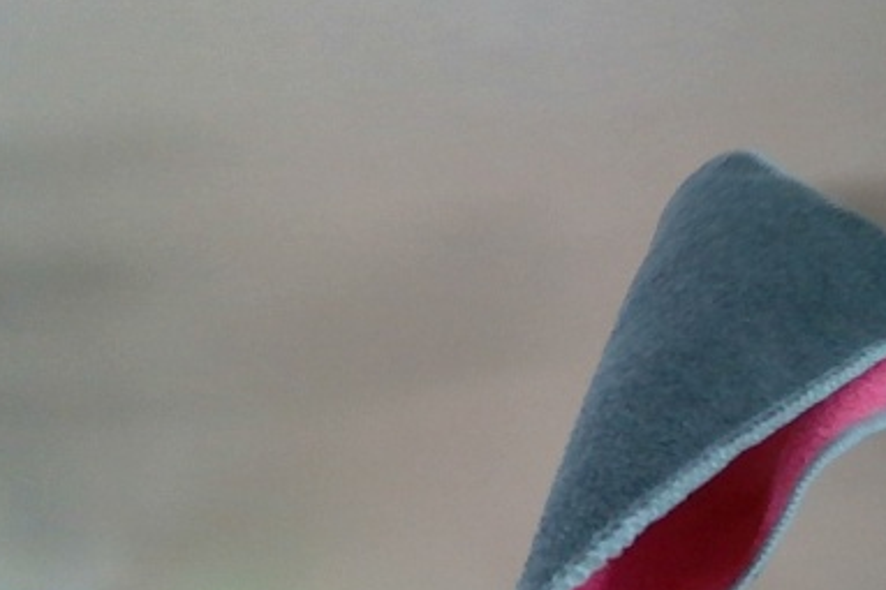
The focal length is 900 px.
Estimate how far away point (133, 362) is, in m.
0.703
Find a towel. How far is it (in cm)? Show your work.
Pixel: (752, 369)
Edge pixels: (521, 577), (885, 234)
Apparent span = √((885 - 521)² + (577 - 234)²) = 500 px
True span ≈ 10.1 cm
Distance = focal length × true span / apparent span = 900 × 10.1 / 500 = 18.2 cm
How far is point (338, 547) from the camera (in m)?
0.739
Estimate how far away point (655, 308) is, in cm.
19.2
